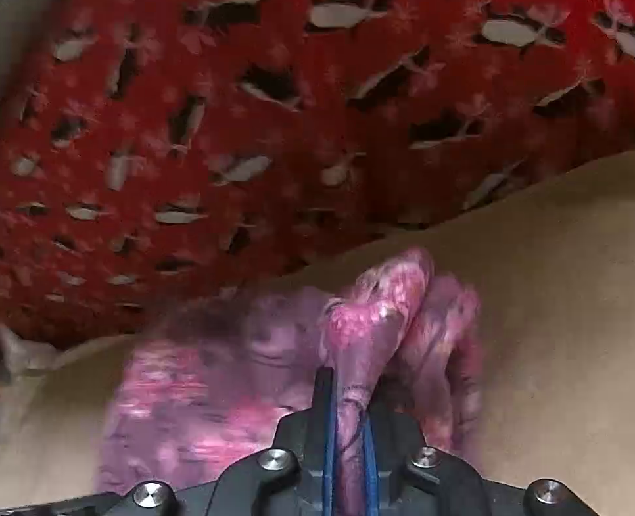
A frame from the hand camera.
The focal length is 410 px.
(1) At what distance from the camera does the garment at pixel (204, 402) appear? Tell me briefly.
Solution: It's about 7.9 in away.
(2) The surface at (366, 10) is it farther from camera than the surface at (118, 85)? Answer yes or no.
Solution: no
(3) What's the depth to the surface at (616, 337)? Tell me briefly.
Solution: Roughly 5.0 in.
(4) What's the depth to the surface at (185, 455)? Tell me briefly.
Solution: I'd say 7.1 in.
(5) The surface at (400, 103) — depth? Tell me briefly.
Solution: Somewhere near 8.9 in.
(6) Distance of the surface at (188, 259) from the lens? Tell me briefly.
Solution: 14.5 in, roughly.
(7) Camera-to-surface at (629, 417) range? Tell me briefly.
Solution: It's roughly 4.1 in from the lens.
